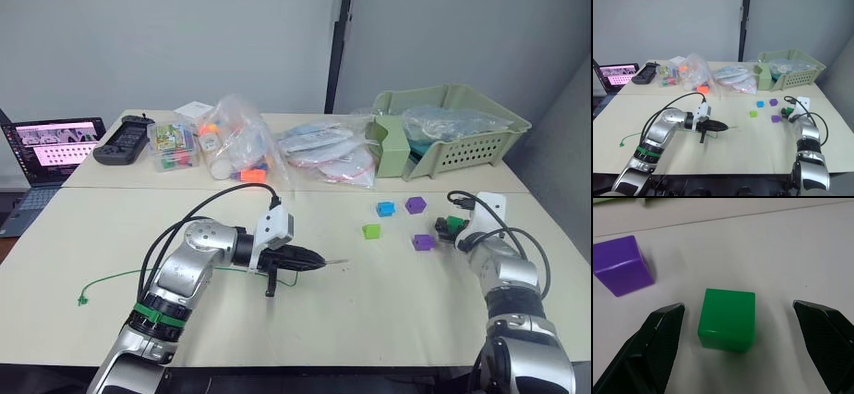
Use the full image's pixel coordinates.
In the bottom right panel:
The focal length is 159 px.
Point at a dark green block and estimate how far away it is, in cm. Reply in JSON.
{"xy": [727, 319], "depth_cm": 8.2}
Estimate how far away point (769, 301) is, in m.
0.12
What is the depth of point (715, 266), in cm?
13.6
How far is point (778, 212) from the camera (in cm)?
18.7
